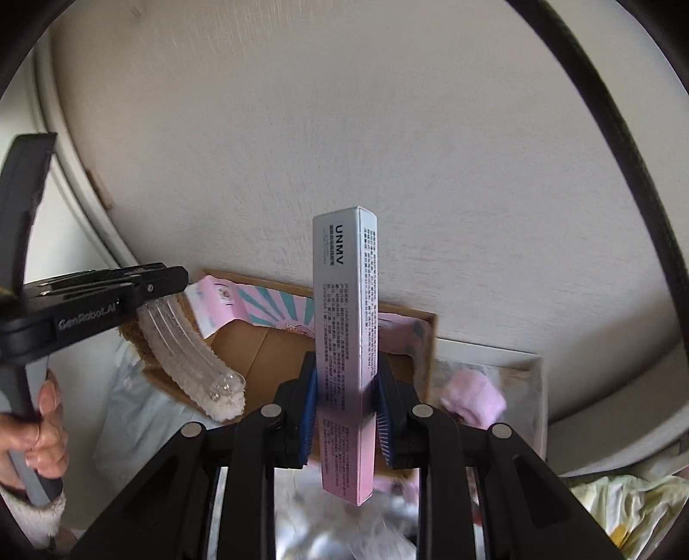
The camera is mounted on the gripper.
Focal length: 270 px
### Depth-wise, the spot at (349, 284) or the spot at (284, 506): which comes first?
the spot at (349, 284)

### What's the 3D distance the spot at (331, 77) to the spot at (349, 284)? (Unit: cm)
13.7 centimeters

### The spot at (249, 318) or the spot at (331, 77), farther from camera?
the spot at (249, 318)

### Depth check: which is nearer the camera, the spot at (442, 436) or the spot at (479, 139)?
the spot at (442, 436)

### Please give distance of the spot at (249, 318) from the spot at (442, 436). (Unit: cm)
30.9 centimeters

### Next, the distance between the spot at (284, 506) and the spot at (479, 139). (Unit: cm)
38.6 centimeters

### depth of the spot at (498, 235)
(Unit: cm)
19.7 centimeters

